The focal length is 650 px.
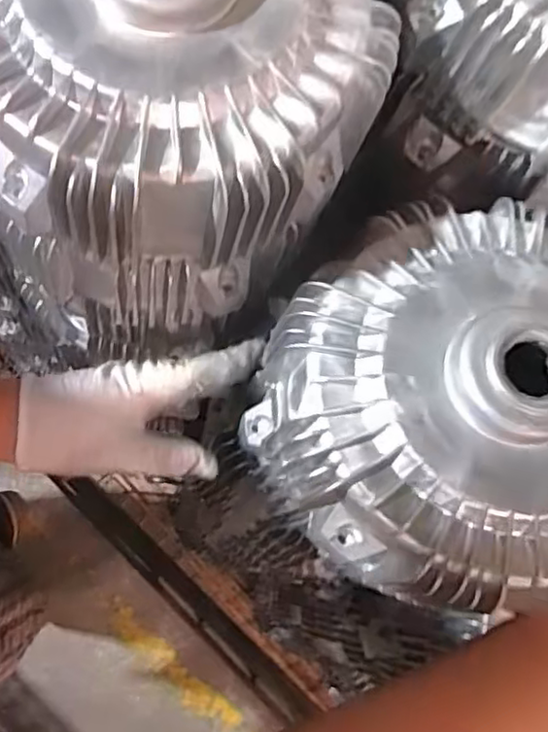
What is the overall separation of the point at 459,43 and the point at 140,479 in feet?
3.088

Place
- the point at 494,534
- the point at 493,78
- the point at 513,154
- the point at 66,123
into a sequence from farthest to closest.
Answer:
1. the point at 513,154
2. the point at 493,78
3. the point at 494,534
4. the point at 66,123

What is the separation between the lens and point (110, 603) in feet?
3.957

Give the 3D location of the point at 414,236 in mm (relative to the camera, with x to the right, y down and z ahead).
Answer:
(64, -63, 335)

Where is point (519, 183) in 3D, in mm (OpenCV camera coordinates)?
(123, -96, 372)

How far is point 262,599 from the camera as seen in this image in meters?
1.099

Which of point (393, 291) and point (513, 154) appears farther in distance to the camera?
point (513, 154)

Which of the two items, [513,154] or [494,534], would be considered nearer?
[494,534]

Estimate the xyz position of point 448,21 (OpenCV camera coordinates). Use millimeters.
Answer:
(79, -166, 335)

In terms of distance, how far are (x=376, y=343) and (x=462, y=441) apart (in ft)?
0.181

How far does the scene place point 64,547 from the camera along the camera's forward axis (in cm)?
123.1

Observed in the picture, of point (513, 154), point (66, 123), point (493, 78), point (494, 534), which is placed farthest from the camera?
point (513, 154)

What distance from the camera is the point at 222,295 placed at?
13.60 inches

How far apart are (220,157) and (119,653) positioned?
1197 mm

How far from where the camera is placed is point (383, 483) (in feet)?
0.970

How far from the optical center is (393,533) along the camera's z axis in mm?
293

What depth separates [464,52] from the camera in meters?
0.326

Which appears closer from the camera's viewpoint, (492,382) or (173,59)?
(173,59)

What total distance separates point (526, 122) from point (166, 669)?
46.13 inches

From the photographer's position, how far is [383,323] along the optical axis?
1.019ft

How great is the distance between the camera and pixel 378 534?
0.305 meters

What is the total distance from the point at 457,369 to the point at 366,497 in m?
0.068

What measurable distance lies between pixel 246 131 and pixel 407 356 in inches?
4.82
